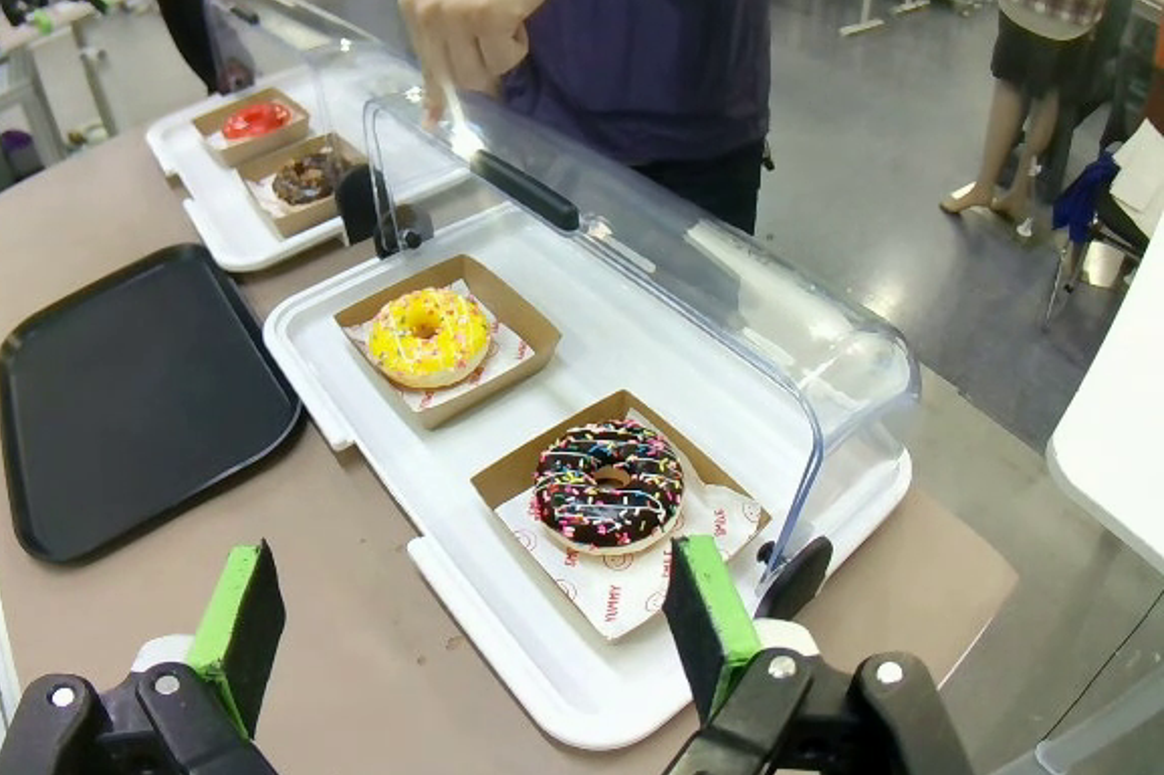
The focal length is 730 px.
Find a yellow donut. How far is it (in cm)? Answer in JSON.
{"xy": [430, 336], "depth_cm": 57.0}
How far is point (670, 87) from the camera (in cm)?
70.0
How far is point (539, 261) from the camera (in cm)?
66.5
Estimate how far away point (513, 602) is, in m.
0.415
